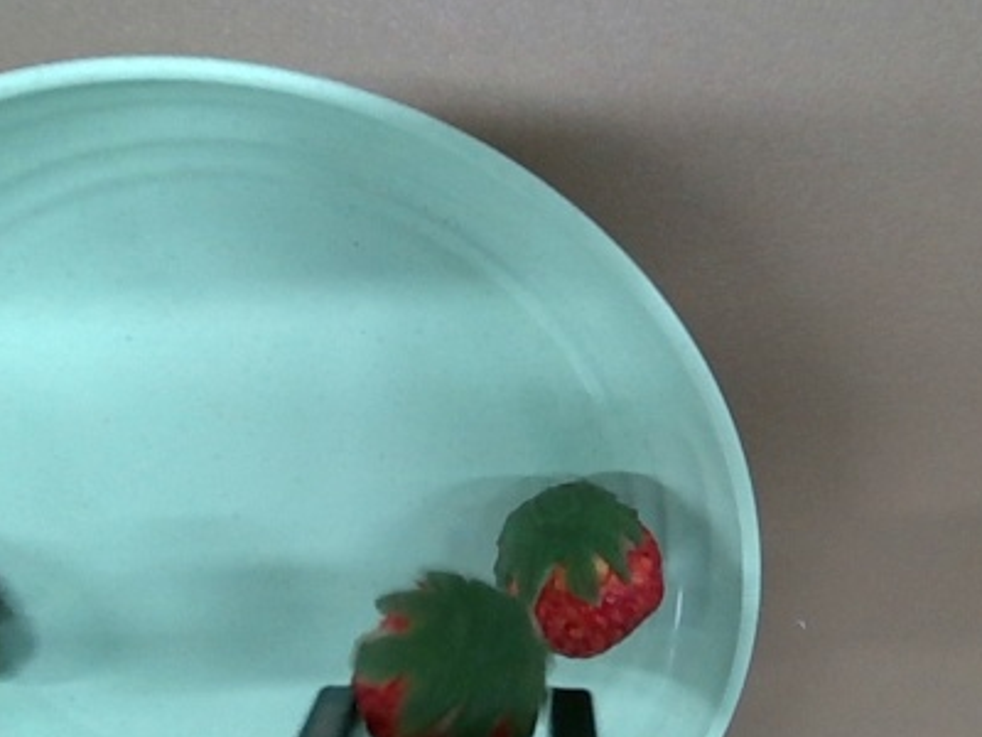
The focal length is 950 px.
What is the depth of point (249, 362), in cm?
18.1
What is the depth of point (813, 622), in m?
0.21
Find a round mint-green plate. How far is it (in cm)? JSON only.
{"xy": [197, 350], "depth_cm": 18.0}
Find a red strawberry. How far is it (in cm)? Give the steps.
Position in the image: (452, 666)
Endpoints: (354, 673), (546, 673)
Apparent span = 546 - 354 = 192 px
Real span ≈ 3.0 cm
Depth = focal length · real span / apparent span = 950 · 3.0 / 192 = 14.8 cm
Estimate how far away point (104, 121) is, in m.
0.15
